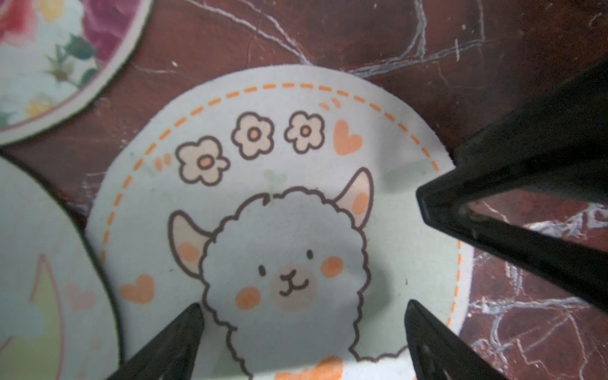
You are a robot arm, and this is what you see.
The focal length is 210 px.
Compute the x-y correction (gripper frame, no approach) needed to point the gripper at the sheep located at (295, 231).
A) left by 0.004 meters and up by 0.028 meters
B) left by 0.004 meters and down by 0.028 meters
A) left by 0.004 meters and up by 0.028 meters
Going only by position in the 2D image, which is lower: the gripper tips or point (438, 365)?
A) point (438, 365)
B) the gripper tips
A) point (438, 365)
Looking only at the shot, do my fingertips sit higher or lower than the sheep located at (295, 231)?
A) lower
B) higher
A) lower
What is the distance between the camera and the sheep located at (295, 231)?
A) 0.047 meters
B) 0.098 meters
B) 0.098 meters
